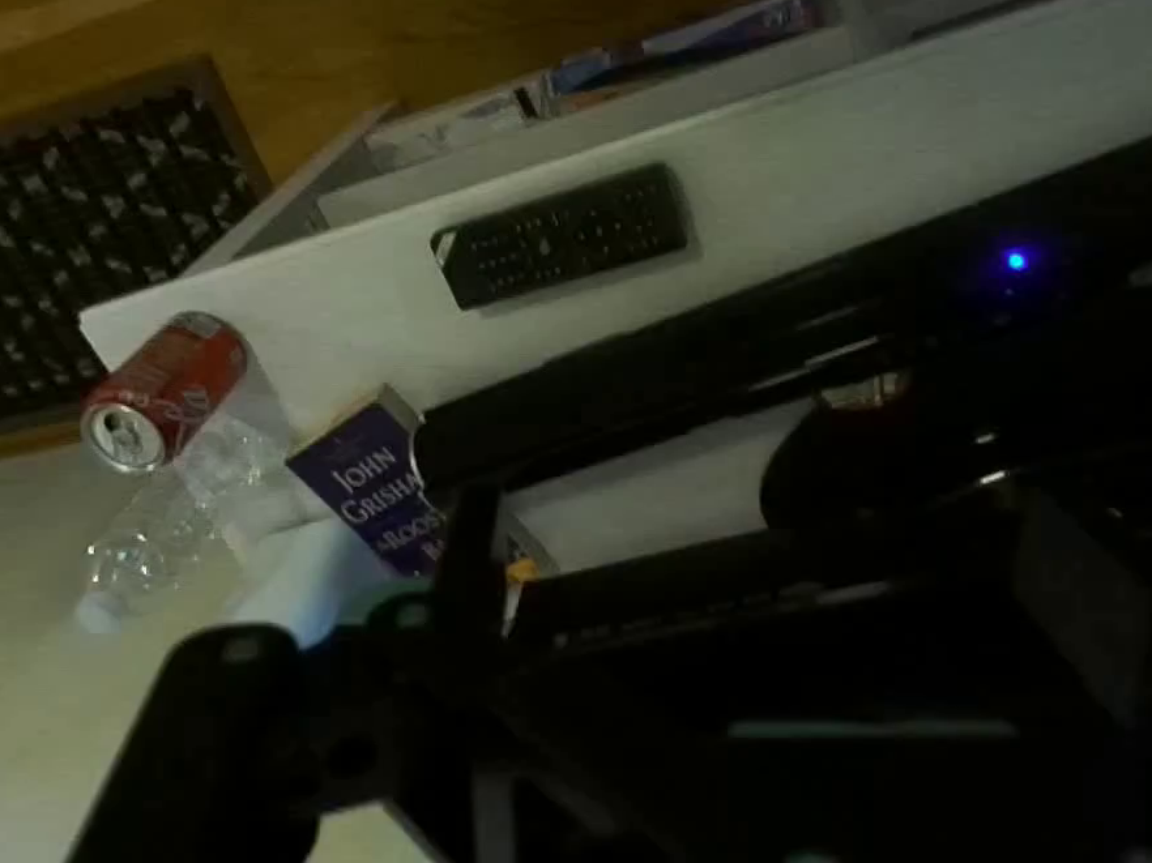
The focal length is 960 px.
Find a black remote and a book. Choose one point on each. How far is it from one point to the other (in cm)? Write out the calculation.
Black remote: at (562, 236), depth ≈ 61.1 cm
Book: at (366, 478), depth ≈ 74.0 cm
Gap across the image ≈ 22.6 cm
Depth gap = 74.0 - 61.1 = 12.9 cm
Straight-line distance = sqrt(gap across the image^2 + depth gap^2) = sqrt(22.6^2 + 12.9^2) = 26.0 cm
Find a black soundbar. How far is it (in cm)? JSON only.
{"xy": [660, 381], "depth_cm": 60.7}
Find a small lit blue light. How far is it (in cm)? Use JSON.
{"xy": [1016, 261], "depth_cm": 52.9}
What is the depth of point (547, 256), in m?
0.619
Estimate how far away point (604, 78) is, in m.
0.952
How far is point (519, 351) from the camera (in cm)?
68.9
